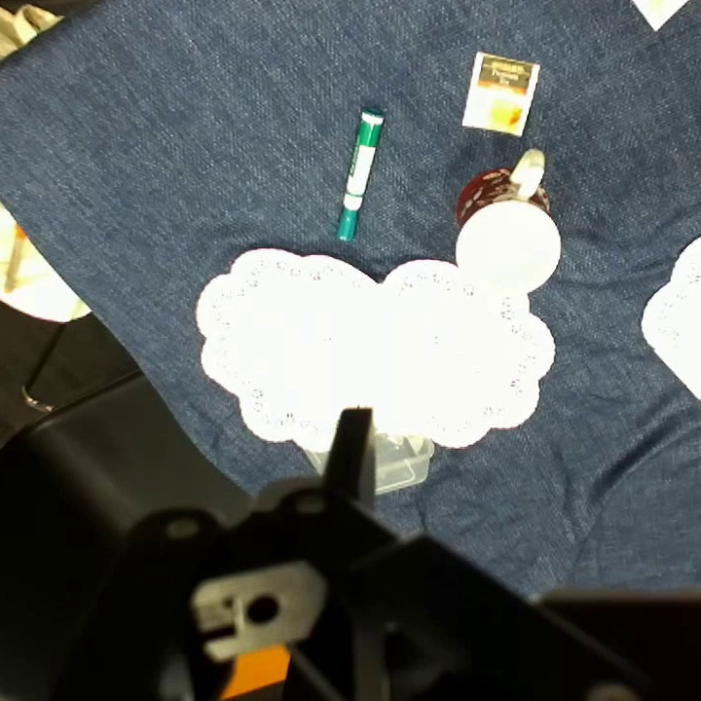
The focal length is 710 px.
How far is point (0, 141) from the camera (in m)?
0.672
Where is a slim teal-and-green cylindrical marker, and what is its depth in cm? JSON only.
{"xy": [370, 118], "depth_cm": 66.2}
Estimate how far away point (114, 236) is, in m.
0.731
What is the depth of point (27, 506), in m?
1.051
